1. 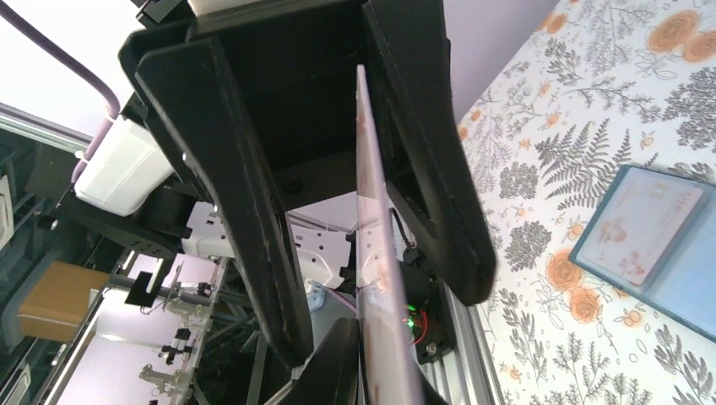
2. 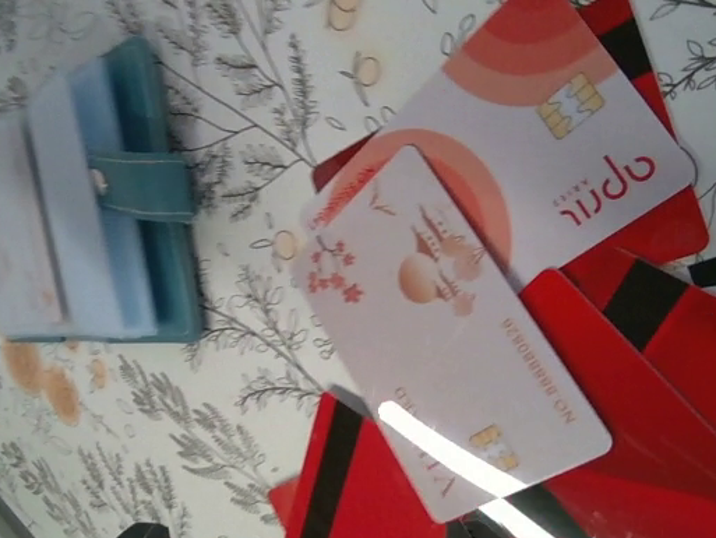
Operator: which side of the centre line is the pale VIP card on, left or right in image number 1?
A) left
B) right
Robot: B) right
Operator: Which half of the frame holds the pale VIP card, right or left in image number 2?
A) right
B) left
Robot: A) right
